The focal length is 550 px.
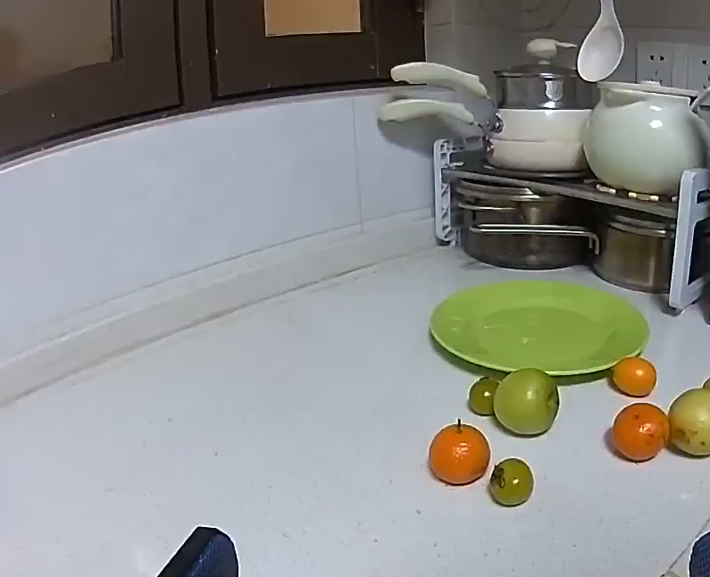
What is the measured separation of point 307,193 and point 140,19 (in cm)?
33.7

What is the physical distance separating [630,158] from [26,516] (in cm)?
68.2

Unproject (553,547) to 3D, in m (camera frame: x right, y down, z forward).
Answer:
(0.113, 0.151, 0.281)

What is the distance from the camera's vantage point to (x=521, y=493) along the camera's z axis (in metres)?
0.315

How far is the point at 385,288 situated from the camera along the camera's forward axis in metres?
0.708

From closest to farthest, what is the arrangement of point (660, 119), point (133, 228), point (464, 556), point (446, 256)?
1. point (464, 556)
2. point (660, 119)
3. point (133, 228)
4. point (446, 256)

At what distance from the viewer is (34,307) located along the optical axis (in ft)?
1.866

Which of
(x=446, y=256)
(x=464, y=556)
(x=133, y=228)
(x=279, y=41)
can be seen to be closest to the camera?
(x=464, y=556)

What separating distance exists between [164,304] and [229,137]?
0.216 metres

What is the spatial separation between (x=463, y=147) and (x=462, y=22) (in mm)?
208

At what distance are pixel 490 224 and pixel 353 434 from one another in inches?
16.20

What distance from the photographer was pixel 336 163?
0.750m

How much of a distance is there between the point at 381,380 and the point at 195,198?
33.6cm

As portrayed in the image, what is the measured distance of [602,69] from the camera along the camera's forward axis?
0.629 m

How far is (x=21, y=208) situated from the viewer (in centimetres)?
53.8

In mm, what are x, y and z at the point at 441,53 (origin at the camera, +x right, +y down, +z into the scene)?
(123, -385, 830)

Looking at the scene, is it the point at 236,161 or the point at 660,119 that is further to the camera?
the point at 236,161

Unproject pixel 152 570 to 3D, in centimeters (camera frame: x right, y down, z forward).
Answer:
(-13.9, 17.1, 30.5)

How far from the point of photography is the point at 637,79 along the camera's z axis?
704 millimetres

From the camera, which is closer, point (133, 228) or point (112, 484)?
point (112, 484)

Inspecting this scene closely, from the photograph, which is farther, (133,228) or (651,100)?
(133,228)

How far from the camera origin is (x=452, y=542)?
0.299 meters

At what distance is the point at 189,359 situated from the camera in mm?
583
